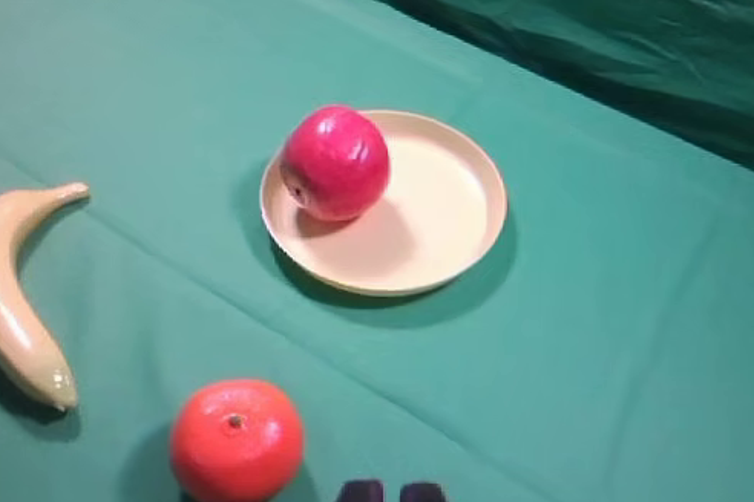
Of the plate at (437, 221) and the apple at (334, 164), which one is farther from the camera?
It would be the plate.
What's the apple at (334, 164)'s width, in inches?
I'd say 2.9 in.
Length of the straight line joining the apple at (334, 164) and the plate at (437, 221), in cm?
10.9 cm
